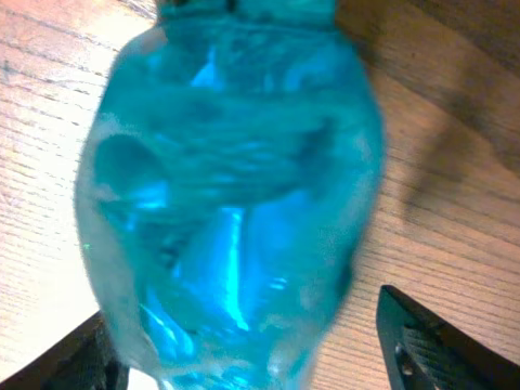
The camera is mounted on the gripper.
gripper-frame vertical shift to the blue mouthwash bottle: Up 0.05 meters
